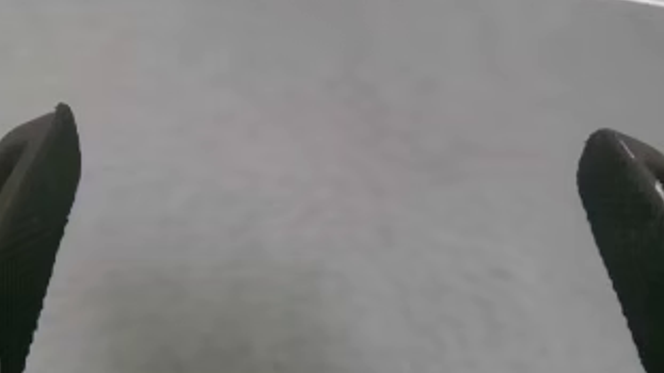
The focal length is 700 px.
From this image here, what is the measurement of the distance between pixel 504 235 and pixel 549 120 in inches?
5.55

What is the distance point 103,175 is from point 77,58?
10.1 cm

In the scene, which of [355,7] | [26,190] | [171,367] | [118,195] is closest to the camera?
[26,190]

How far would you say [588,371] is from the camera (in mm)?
490

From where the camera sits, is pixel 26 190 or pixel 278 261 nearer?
pixel 26 190

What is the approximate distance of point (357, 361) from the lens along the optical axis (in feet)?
1.428

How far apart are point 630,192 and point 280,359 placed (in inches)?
13.03

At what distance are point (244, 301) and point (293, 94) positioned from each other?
0.178 meters

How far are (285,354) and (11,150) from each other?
33.9 cm

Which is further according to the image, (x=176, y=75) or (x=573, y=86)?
(x=573, y=86)

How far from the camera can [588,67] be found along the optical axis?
2.230 ft

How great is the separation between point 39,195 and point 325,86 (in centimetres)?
46.0

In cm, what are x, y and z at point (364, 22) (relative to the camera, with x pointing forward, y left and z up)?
(60.8, -2.7, 14.4)

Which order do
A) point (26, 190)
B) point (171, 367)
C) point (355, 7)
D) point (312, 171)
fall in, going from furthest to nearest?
point (355, 7), point (312, 171), point (171, 367), point (26, 190)

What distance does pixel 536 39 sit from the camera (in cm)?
67.7

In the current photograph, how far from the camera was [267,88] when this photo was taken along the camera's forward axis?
52.9cm

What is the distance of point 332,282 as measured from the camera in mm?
458

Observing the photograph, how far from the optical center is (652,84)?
2.292 ft

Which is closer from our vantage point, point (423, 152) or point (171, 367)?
point (171, 367)

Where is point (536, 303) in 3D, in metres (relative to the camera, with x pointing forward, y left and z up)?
(0.506, -0.143, -0.083)

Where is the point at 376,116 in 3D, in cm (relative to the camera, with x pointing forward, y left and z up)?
(55.2, -3.4, 5.6)

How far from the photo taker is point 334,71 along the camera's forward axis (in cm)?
56.3

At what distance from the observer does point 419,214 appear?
513 millimetres
